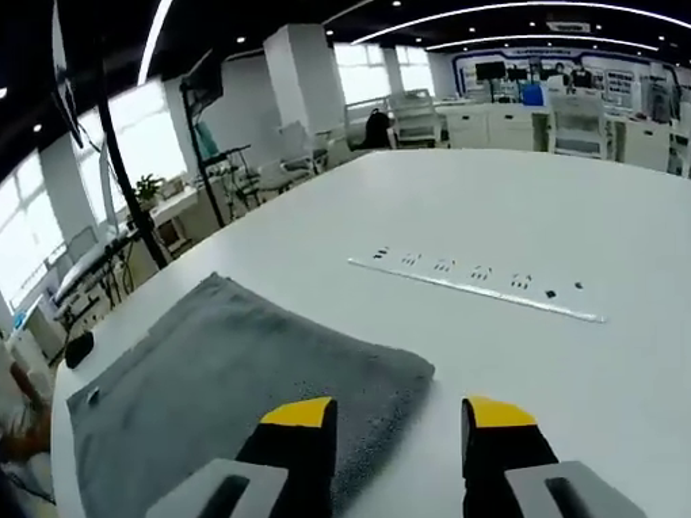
nearer of the surface at 343,317 and the towel @ 233,392: the towel @ 233,392
closer: the surface at 446,460 or the white worktop @ 592,242: the surface at 446,460
farther from lens, the surface at 573,218 or the surface at 335,480: the surface at 573,218
camera distance the surface at 244,50 minus the surface at 454,496: 372.4cm
estimated depth of the surface at 389,50: 506.2cm
spatial distance the white worktop @ 592,242 to the surface at 335,480: 35.3cm
direct distance the towel @ 233,392–the surface at 446,460: 18.0cm
